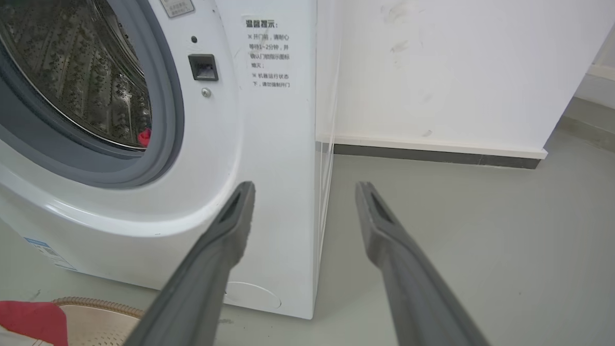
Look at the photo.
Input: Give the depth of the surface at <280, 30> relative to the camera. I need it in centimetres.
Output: 17.3 centimetres
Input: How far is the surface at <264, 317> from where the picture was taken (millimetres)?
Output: 506 millimetres
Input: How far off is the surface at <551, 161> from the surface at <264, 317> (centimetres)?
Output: 104.8 centimetres
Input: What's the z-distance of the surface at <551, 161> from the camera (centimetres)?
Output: 86.3 centimetres
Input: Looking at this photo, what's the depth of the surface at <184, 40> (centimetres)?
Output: 20.6 centimetres
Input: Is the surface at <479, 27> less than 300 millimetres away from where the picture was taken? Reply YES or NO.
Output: NO
